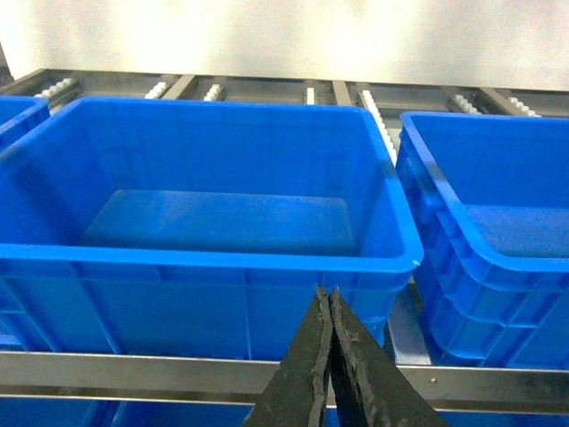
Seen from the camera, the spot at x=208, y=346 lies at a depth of 0.355 metres.
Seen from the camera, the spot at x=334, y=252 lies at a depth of 0.519 metres.
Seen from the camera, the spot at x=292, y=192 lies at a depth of 0.611 metres.
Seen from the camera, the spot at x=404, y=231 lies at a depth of 0.308 metres.
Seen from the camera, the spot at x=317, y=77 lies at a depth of 1.100 metres.
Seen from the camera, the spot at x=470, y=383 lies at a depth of 0.368 metres.
